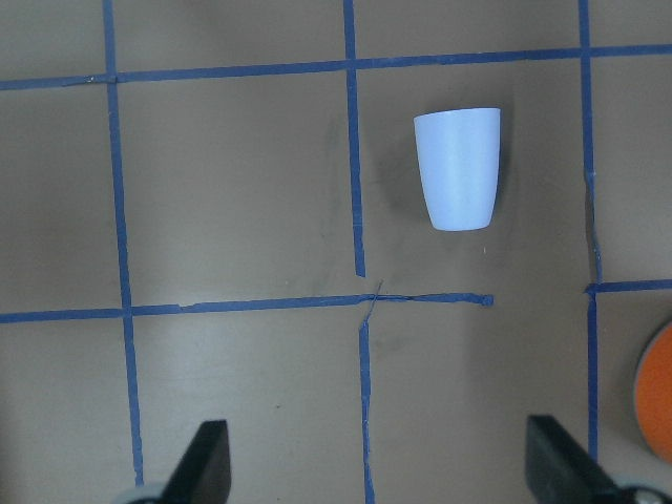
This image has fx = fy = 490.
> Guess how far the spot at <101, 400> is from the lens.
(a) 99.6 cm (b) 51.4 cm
(b) 51.4 cm
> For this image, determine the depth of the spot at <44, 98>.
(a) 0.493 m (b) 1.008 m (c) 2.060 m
(a) 0.493 m
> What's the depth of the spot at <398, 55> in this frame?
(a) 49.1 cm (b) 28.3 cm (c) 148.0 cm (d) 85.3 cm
(a) 49.1 cm
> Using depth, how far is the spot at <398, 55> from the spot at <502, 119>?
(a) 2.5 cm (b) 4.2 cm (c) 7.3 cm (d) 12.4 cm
(d) 12.4 cm
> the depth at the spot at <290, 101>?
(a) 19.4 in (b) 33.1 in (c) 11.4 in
(a) 19.4 in
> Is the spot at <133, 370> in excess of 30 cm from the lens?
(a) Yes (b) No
(a) Yes
